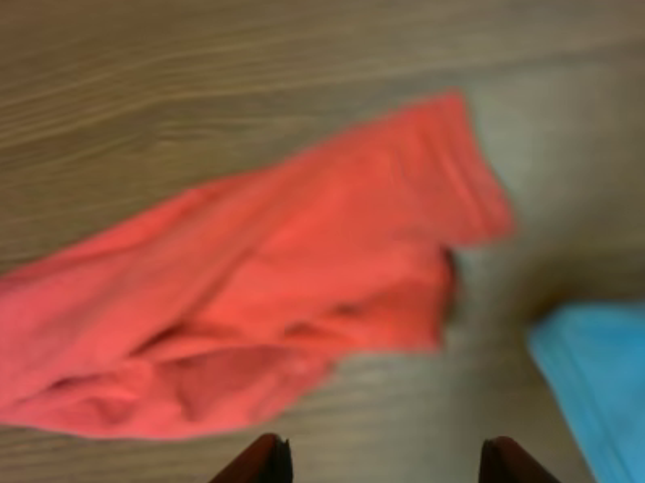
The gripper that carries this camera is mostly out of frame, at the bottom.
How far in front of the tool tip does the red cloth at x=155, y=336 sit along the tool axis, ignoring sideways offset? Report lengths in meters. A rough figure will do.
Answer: Approximately 0.14 meters
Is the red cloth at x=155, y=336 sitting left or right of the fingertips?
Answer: Left
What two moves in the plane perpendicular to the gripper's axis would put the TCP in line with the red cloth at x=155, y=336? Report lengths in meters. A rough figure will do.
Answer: 0.11 meters to the left; 0.06 meters down
